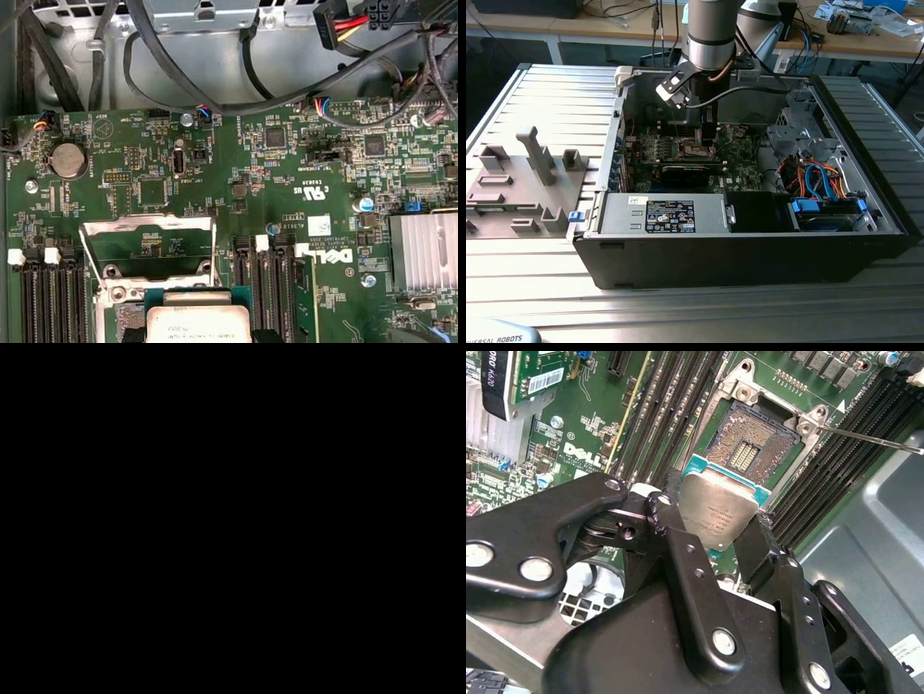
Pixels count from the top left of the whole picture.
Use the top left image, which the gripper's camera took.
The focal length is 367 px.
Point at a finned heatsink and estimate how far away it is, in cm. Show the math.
Pixel: (432, 251)
Endpoints: (432, 215), (435, 288)
Size in the image = sqrt((435 - 432)**2 + (288 - 215)**2) = 73 px
True size ~ 4.1 cm
Depth = focal length * true size / size in the image = 367 * 4.1 / 73 = 20.6 cm
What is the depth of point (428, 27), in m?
0.200
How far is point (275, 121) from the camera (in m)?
0.217
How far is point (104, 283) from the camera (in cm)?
19.6
